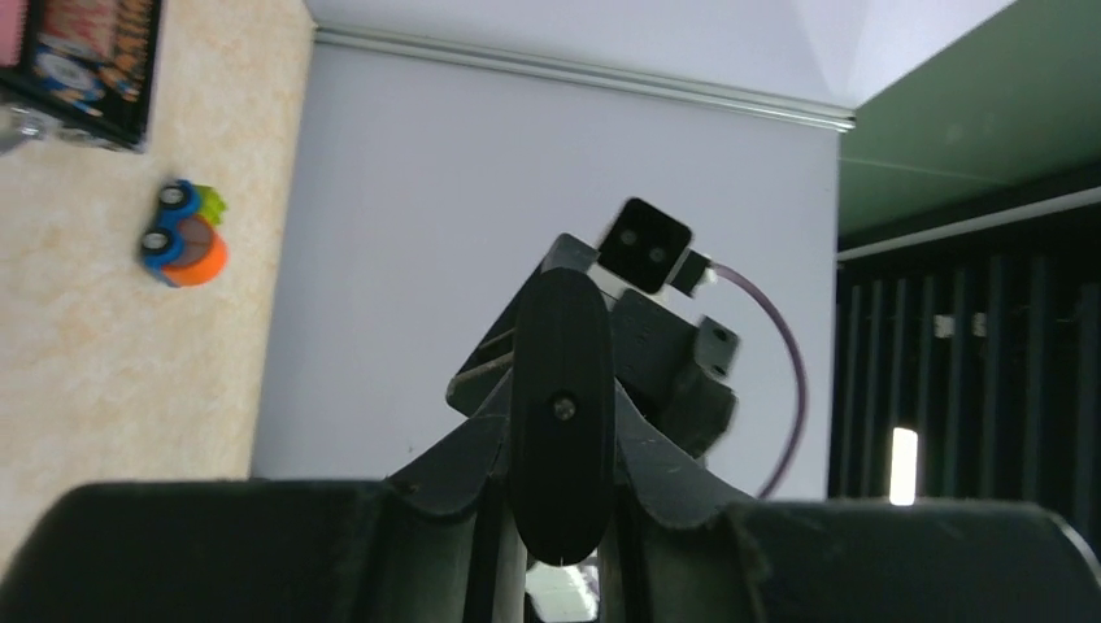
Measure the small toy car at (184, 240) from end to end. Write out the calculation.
Real size ≈ 10.1 cm
Endpoints: (184, 181), (184, 286)
Size in pixels = 286 - 181 = 105 px
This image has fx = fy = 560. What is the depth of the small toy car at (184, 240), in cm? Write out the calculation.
Distance = focal length * real size / size in pixels = 560 * 10.1 / 105 = 53.9 cm
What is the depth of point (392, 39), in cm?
92.1
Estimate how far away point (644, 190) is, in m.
0.983
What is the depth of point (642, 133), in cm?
98.9
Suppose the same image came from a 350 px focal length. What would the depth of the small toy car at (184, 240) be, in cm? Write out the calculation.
Distance = focal length * real size / size in pixels = 350 * 10.1 / 105 = 33.7 cm
